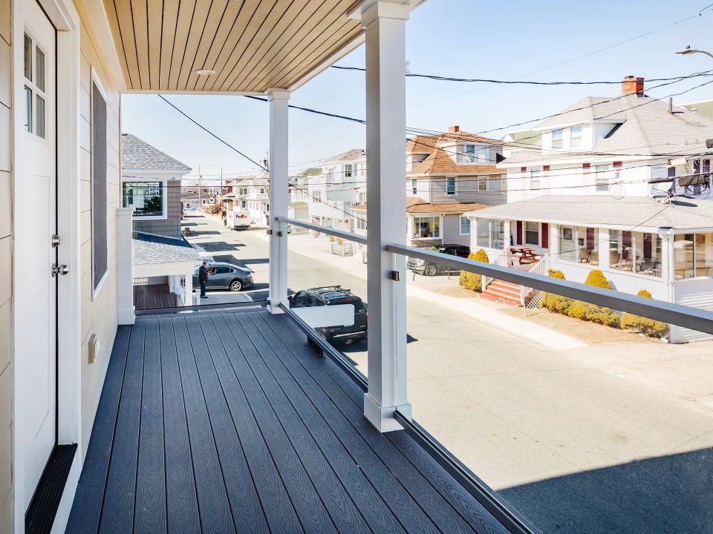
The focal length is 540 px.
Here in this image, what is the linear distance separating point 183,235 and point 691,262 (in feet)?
34.0

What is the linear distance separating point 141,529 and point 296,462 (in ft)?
2.30

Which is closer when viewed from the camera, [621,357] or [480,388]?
[621,357]

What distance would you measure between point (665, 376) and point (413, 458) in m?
1.43

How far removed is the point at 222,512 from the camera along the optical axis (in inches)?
81.2

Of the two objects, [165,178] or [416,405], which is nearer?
[416,405]

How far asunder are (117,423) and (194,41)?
2575 millimetres

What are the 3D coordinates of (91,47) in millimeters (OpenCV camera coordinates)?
(-1508, -1252, 3125)

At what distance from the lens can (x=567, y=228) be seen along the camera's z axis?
13.8 meters

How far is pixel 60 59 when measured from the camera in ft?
7.56

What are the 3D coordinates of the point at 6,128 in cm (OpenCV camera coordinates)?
(-80, -32, 126)

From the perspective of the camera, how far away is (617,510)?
54.6 inches

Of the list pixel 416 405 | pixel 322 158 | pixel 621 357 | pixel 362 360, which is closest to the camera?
pixel 621 357

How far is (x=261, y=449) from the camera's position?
2576 millimetres

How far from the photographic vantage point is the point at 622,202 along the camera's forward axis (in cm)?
1326

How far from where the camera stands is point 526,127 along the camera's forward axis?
68.0ft

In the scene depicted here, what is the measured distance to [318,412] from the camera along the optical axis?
302cm

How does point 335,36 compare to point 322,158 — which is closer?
point 335,36

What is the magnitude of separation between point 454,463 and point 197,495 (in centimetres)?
104

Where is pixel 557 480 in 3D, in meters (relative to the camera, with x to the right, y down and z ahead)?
(0.61, 0.65, 1.62)

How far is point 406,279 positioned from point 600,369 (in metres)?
1.33

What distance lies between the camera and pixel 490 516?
77.6 inches

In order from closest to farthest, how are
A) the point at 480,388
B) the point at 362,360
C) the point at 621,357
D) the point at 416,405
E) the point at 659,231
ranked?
the point at 621,357 < the point at 480,388 < the point at 416,405 < the point at 362,360 < the point at 659,231
